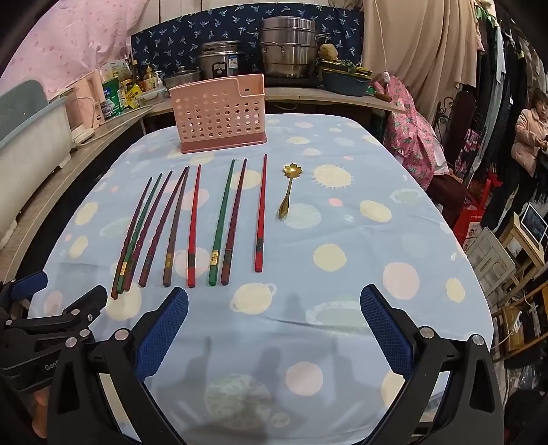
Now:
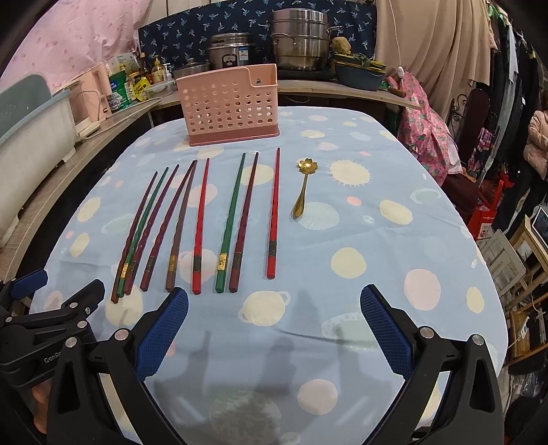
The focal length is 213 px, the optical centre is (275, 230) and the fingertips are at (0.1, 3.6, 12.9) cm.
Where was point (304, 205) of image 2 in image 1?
[288, 207]
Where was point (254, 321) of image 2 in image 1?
[244, 310]
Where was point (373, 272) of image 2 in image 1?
[353, 265]
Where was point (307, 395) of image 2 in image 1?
[294, 377]
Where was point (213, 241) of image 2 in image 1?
[206, 240]
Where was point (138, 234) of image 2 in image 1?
[135, 235]
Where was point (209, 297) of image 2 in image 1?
[202, 290]
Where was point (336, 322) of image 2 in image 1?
[319, 310]
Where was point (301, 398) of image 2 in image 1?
[288, 379]
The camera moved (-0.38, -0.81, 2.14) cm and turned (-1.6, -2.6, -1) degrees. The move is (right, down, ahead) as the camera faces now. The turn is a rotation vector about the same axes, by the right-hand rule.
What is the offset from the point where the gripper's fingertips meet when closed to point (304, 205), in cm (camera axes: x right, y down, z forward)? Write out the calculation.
Same point in image 1: (288, 207)
Lens distortion: small
With the camera's turn undone = (288, 207) rotated by (1.6, 2.6, 1) degrees = (298, 201)
Disparity in x = 298 − 304 = -6 px, too small to triangulate
Depth by eye ≈ 25.1 cm
Right of the camera = (x − centre x) × depth ÷ focal length = (304 − 275) × 25.1 ÷ 213 = 3.4 cm
Down from the camera = (y − centre y) × depth ÷ focal length = (205 − 230) × 25.1 ÷ 213 = -2.9 cm
Offset = (right, down, depth) − fingertips = (3.4, -2.9, 25.1) − (0.1, 3.6, 12.9) = (3.3, -6.5, 12.2) cm
Would the fingertips close on that exact spot? no
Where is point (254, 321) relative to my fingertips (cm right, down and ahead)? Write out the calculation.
Same point in image 1: (244, 310)
Lens distortion: small
With the camera's turn undone = (244, 310) rotated by (1.6, 2.6, 1) degrees = (253, 302)
Disparity in y = 302 − 321 = -19 px
Pixels from centre = 302 − 230 = 72 px
Depth = (focal length × move down − pixels from centre × move ahead) ÷ disparity = (213 × (-0.81) − 72 × 2.14) ÷ (-19) = (-172.53 − 154.08) ÷ (-19) = -326.61 ÷ (-19) = 17.2 cm
Right of the camera ≈ -1.8 cm
Down from the camera ≈ 7.9 cm
Offset = (right, down, depth) − fingertips = (-1.8, 7.9, 17.2) − (0.1, 3.6, 12.9) = (-1.9, 4.3, 4.3) cm
Would the fingertips close on that exact spot? no
